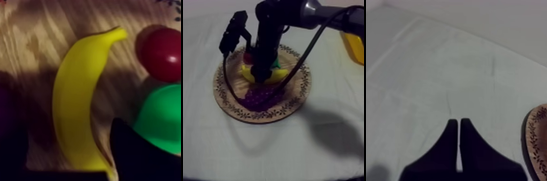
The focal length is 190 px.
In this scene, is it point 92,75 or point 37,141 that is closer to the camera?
point 92,75

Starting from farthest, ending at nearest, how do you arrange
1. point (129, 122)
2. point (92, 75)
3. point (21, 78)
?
point (129, 122) → point (21, 78) → point (92, 75)

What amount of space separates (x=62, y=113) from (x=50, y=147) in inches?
2.49

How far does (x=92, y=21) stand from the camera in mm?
159

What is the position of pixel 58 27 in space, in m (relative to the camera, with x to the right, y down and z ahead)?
(-0.028, -0.056, 0.157)

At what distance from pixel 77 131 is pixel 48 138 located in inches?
1.97

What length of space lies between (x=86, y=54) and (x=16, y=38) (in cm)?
6.7

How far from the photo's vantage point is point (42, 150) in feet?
0.595

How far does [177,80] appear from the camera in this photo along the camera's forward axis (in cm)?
14.6

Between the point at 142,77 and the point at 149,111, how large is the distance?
1.67 inches

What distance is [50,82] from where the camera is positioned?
0.168m

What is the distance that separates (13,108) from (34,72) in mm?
39

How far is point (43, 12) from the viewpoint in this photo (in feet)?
0.497

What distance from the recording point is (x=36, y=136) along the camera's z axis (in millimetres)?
177

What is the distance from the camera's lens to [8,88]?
163 millimetres

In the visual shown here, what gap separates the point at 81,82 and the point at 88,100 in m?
0.016

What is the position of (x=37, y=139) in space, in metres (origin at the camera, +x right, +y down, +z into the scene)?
(-0.052, 0.049, 0.178)

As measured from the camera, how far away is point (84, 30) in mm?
161

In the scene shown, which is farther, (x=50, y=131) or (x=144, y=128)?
(x=50, y=131)

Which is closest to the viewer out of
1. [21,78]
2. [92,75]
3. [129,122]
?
[92,75]

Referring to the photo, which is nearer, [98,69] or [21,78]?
[98,69]

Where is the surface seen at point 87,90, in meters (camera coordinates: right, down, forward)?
(-0.002, 0.000, 0.141)

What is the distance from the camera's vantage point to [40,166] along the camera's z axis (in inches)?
7.28
